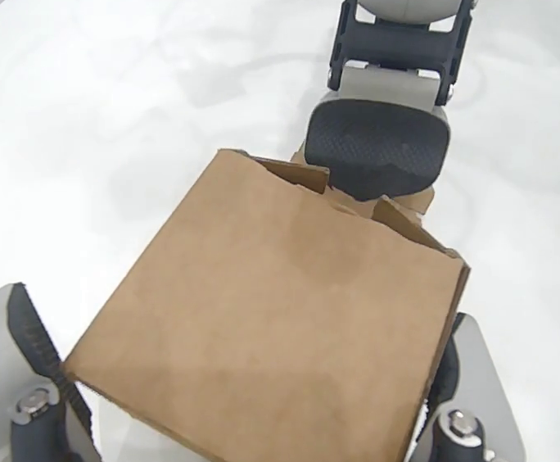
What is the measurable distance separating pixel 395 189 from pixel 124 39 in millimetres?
217

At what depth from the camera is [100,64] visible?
10.34 inches

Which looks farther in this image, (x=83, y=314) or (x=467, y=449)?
(x=83, y=314)

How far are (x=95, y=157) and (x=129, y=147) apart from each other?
0.020m

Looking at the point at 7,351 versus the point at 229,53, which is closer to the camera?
the point at 7,351

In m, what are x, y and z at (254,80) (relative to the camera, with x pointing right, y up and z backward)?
(-0.017, 0.097, -0.272)

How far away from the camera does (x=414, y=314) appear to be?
0.337 ft

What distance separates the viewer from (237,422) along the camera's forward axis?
0.079 meters

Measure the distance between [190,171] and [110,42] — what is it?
0.410 ft

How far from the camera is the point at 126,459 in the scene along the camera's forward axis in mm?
139

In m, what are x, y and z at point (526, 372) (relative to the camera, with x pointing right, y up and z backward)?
(0.120, -0.067, -0.185)

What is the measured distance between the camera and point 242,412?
0.081 m

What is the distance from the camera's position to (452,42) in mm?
160

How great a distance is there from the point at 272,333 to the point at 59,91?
0.761ft

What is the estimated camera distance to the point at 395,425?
89mm

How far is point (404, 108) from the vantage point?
170 mm

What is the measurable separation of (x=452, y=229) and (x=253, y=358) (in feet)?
0.575

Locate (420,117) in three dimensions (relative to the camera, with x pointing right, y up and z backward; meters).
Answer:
(0.056, 0.045, -0.169)

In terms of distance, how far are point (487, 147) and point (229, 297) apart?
23.6cm

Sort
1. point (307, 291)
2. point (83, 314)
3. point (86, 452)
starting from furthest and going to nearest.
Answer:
point (83, 314) → point (307, 291) → point (86, 452)

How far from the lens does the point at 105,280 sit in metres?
0.181

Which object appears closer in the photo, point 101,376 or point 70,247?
point 101,376

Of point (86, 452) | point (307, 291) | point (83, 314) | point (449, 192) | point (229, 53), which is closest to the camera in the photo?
point (86, 452)
